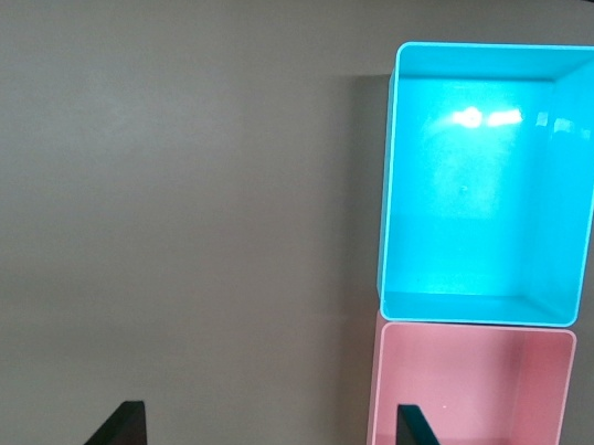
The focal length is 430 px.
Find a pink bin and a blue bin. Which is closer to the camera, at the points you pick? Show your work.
Pink bin: pixel (488, 385), depth ≈ 63.6 cm
Blue bin: pixel (495, 129), depth ≈ 57.5 cm
Compare the depths: 57.5 < 63.6
Closer: blue bin
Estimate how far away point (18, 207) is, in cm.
61.3
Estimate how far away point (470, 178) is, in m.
0.588
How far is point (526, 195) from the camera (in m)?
0.589
